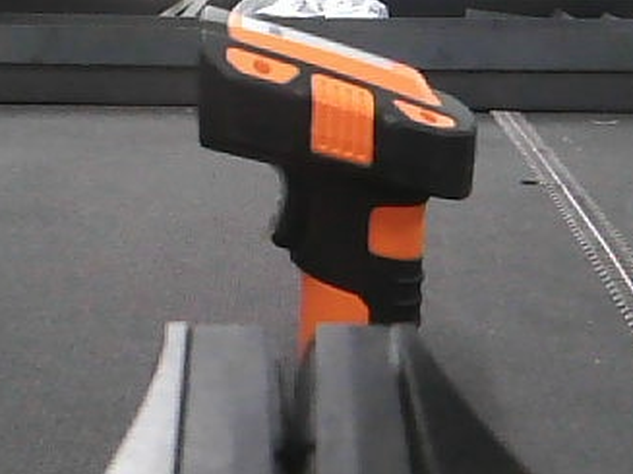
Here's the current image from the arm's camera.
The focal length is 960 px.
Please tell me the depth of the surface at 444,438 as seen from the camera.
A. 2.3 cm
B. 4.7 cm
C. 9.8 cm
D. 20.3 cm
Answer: C. 9.8 cm
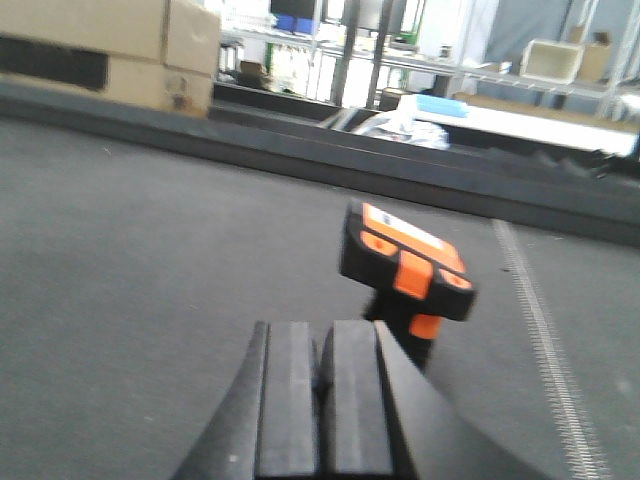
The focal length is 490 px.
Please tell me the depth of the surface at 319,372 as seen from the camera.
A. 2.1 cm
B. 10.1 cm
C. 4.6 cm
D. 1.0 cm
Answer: B. 10.1 cm
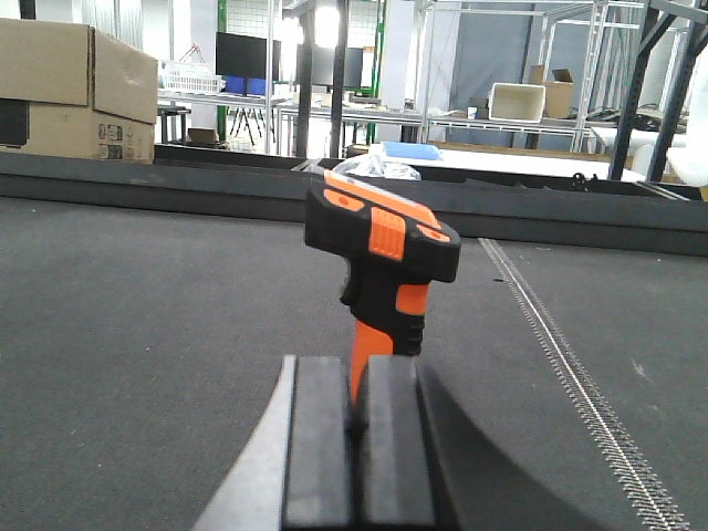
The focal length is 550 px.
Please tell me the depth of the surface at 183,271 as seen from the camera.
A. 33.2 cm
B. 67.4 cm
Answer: B. 67.4 cm
